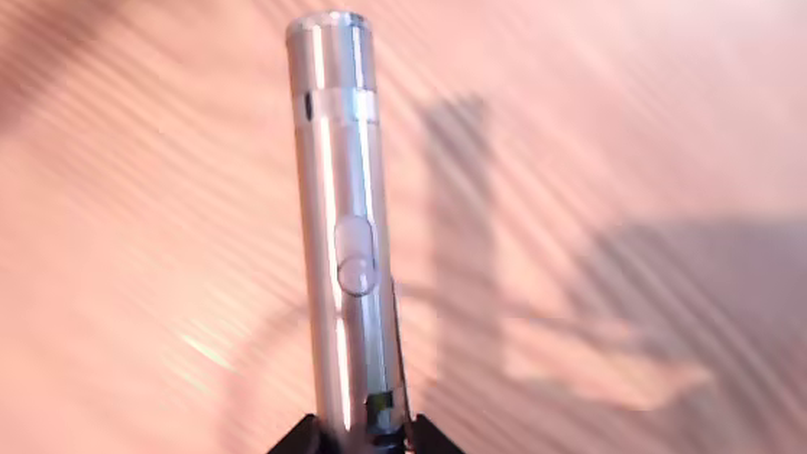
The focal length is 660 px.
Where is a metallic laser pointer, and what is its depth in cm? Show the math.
Pixel: (340, 236)
Endpoints: (309, 313), (394, 306)
Apparent size = sqrt((394 - 309)^2 + (313 - 306)^2) = 85 px
Actual size ≈ 1.7 cm
Depth = focal length * actual size / apparent size = 660 * 1.7 / 85 = 13.2 cm
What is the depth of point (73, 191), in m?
0.19
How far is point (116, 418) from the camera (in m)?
0.19
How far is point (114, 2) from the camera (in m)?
0.19
